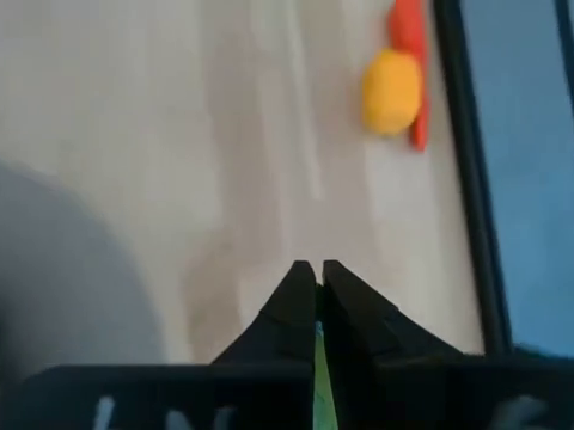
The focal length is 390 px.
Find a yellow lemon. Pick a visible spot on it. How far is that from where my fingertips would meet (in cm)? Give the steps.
Where the fingertips would meet: pixel (307, 279), depth ~ 10.9 cm
Yellow lemon: pixel (392, 81), depth ~ 34.0 cm
Ahead = object depth - fingertip depth = 34.0 - 10.9 = 23.1 cm
Right of the fingertips ~ 9.8 cm
Down from the fingertips ~ -13.5 cm
Straight-line distance = sqrt(ahead**2 + right**2 + down**2) = sqrt(23.1**2 + 9.8**2 + (-13.5)**2) = 28.5 cm
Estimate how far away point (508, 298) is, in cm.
39.7
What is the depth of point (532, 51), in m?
1.43
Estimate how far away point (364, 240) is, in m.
0.37
